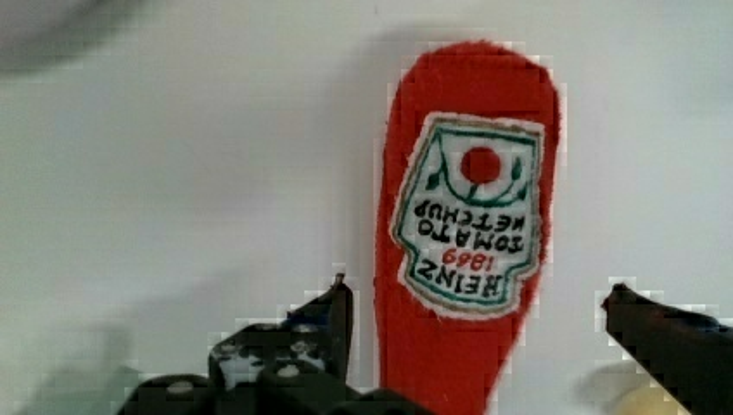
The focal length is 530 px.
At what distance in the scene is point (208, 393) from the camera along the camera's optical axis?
94mm

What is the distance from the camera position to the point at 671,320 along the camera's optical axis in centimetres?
13.7

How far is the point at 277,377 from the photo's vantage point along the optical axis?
0.099m

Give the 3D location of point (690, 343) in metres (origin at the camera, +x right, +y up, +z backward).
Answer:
(0.075, -0.034, -0.128)

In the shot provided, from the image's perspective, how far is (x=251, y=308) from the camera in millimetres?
212

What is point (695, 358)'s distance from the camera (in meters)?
0.126

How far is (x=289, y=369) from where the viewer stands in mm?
101

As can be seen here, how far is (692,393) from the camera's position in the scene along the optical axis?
0.417 ft

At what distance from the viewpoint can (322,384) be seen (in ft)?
0.319

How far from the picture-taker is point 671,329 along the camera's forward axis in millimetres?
135
